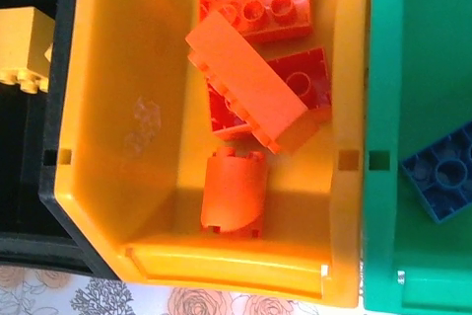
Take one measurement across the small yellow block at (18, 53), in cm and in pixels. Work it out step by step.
True size ≈ 4.6 cm
Edge pixels: (15, 84), (24, 7)
Apparent size = sqrt((24 - 15)^2 + (84 - 7)^2) = 78 px
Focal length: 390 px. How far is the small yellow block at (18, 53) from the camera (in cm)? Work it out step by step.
Distance = focal length * true size / apparent size = 390 * 4.6 / 78 = 23.0 cm
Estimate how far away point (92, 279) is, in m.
0.24
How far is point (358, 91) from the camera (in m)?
0.13
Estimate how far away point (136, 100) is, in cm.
18.5
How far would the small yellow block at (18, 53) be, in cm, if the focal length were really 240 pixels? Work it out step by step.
Distance = focal length * true size / apparent size = 240 * 4.6 / 78 = 14.2 cm
